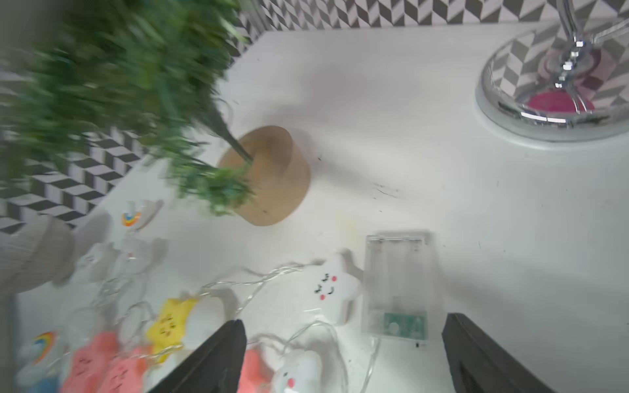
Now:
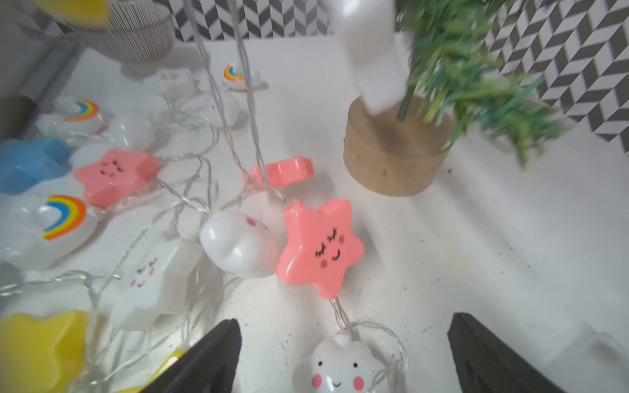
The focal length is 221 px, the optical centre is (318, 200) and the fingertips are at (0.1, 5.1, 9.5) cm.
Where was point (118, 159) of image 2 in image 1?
[82, 356]
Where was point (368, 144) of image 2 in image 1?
[245, 204]
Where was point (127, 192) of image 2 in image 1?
[104, 370]
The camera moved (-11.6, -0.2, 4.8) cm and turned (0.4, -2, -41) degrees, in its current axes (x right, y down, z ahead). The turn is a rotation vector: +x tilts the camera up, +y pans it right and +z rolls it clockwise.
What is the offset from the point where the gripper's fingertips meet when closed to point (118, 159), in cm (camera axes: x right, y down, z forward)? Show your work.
Match in image 1: (82, 356)
Lens distortion: small, but non-square pixels can throw off triangulation
Depth ≈ 21.0 cm
Right of the camera ≈ -19.2 cm
Down from the camera ≈ -3.6 cm
Offset = (right, down, depth) - fingertips = (-19.2, -3.6, 21.0) - (0.1, 5.1, 9.5) = (-19.3, -8.7, 11.5) cm
Would the fingertips close on that exact spot? no
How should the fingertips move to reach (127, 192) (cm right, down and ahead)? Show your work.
Match in image 1: (104, 370)
Lens distortion: small, but non-square pixels can throw off triangulation
Depth ≈ 20.0 cm
Right of the camera = (x - centre x) · depth / focal length = (127 - 318) · 20.0 / 221 = -17.3 cm
Down from the camera = (y - centre y) · depth / focal length = (192 - 200) · 20.0 / 221 = -0.7 cm
Offset = (right, down, depth) - fingertips = (-17.3, -0.7, 20.0) - (0.1, 5.1, 9.5) = (-17.4, -5.8, 10.5) cm
Would the fingertips close on that exact spot? no
